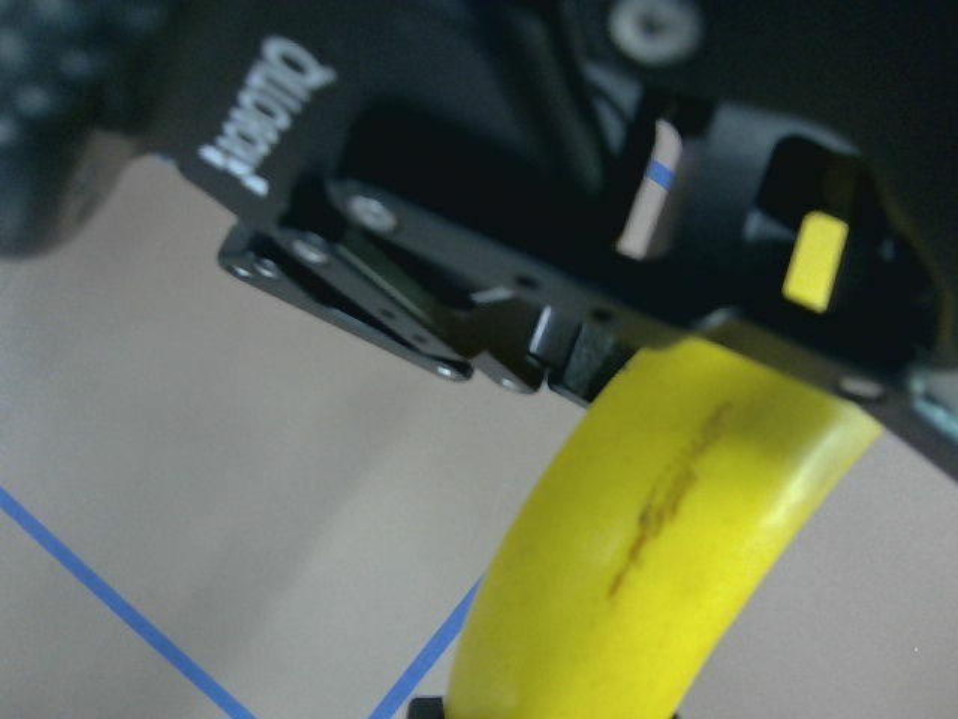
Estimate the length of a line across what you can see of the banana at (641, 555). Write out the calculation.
Real span ≈ 3.9 cm
Endpoints: (539, 480), (732, 622)
Span in the image = sqrt((732 - 539)^2 + (622 - 480)^2) = 240 px
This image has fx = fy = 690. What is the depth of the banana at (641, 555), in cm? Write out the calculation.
Distance = focal length * real span / span in the image = 690 * 3.9 / 240 = 11.2 cm
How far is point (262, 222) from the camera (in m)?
0.113
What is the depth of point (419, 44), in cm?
6.8
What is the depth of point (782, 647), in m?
0.370
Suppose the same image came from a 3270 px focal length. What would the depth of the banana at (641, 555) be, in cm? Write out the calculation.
Distance = focal length * real span / span in the image = 3270 * 3.9 / 240 = 53.1 cm
